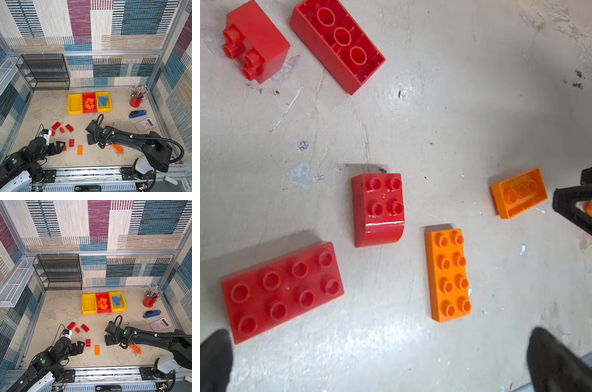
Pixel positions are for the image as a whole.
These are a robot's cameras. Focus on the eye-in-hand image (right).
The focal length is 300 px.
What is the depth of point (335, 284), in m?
0.183
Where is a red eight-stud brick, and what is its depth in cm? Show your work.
Position in the image: (282, 289)
Endpoints: (272, 260), (293, 318)
Size in pixels = √((293 − 272)² + (318 − 260)²) = 62 px
Actual size ≈ 3.4 cm
Distance from the camera = focal length × actual size / size in pixels = 300 × 3.4 / 62 = 16.5 cm
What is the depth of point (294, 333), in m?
0.187
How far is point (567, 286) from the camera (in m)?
0.319
